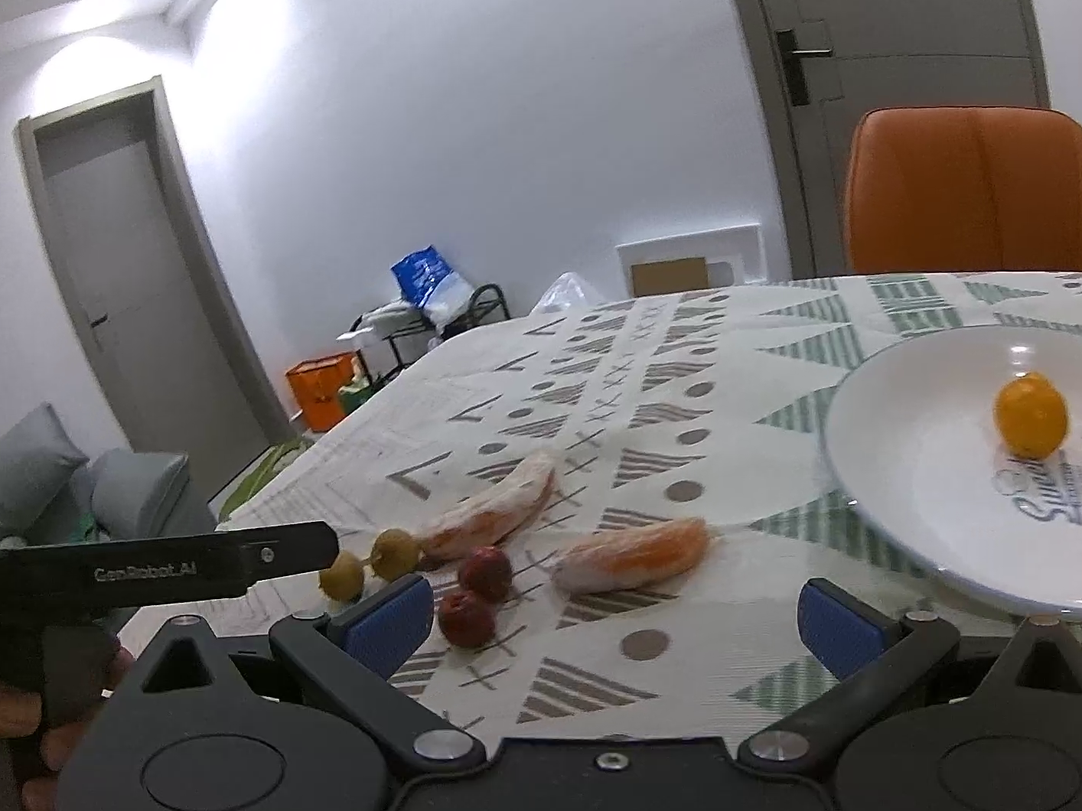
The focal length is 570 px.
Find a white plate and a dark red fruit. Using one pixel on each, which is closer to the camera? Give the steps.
White plate: pixel (1023, 534), depth ~ 18.5 cm
Dark red fruit: pixel (487, 568), depth ~ 23.8 cm
Depths: 18.5 < 23.8
Closer: white plate
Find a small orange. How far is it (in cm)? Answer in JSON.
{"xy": [1031, 413], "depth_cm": 20.7}
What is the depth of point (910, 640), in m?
0.077
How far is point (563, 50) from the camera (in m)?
1.424
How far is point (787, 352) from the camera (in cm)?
36.6
